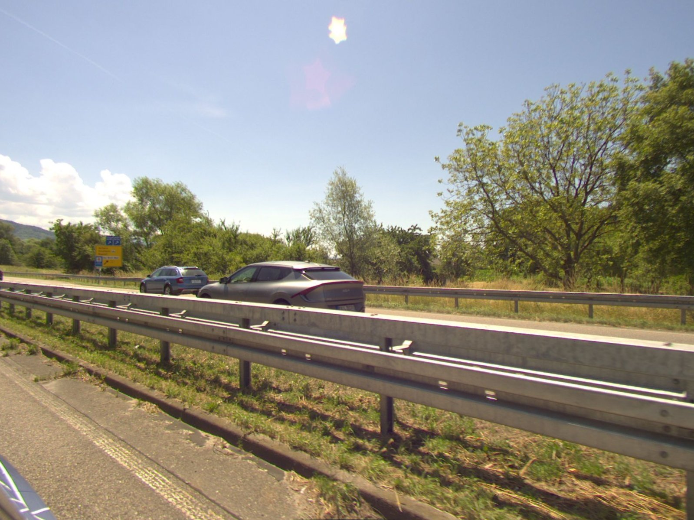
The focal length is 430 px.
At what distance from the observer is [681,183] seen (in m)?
12.8

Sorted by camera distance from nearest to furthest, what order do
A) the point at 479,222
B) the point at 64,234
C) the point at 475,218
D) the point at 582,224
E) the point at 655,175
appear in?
the point at 655,175, the point at 475,218, the point at 582,224, the point at 479,222, the point at 64,234

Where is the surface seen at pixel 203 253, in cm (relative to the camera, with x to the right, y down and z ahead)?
(-1184, -55, 3568)

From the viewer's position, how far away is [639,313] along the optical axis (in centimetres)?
1248

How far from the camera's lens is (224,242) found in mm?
32603

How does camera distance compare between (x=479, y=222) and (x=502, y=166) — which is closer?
(x=502, y=166)

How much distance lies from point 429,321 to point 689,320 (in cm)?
913

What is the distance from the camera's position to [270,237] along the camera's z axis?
3463 cm

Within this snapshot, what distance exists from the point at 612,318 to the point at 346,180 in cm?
1581

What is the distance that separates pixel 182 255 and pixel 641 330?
3438 centimetres

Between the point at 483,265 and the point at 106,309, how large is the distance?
20.1m

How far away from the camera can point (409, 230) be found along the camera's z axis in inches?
2476

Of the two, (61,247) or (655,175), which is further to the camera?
(61,247)

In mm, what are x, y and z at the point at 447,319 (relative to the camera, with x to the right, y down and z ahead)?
(1712, 979, 7350)

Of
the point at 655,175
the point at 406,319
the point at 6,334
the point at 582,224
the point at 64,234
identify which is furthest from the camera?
the point at 64,234

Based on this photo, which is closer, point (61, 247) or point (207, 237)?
point (207, 237)

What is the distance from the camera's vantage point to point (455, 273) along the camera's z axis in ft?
173

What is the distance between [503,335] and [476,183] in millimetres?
13715

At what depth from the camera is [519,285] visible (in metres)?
14.5

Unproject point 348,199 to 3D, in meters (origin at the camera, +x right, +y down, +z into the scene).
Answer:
(0.09, -3.49, 25.84)

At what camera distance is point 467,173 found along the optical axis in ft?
71.4

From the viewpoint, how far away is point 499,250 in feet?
81.9

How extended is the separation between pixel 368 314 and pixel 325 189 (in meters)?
19.4
